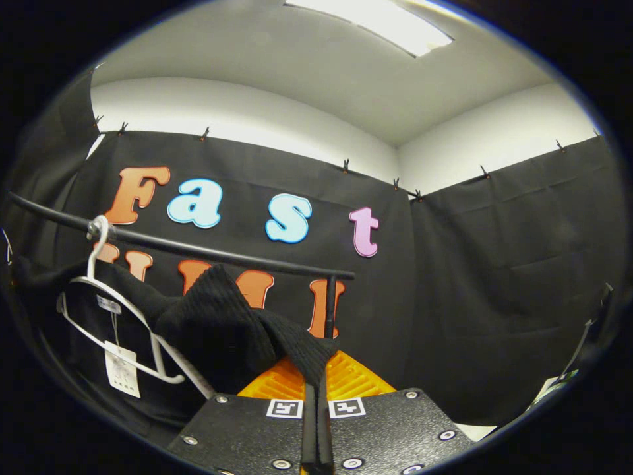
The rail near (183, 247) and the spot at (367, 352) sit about 1.01 m from each other.
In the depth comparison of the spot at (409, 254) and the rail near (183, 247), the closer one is the rail near (183, 247).
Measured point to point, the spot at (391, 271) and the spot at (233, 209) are 0.88 m apart.
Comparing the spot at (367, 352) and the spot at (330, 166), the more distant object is the spot at (330, 166).
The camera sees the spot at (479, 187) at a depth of 0.98 m.
